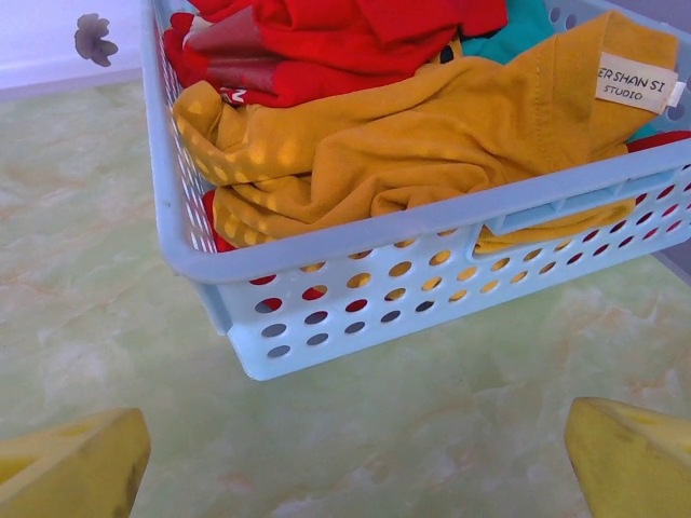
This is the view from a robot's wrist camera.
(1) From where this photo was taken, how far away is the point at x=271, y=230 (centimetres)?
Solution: about 16.2 cm
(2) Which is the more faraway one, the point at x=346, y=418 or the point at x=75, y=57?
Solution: the point at x=75, y=57
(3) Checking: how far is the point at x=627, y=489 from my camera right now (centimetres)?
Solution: about 7.5 cm
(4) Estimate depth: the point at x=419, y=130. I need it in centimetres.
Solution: about 17.9 cm
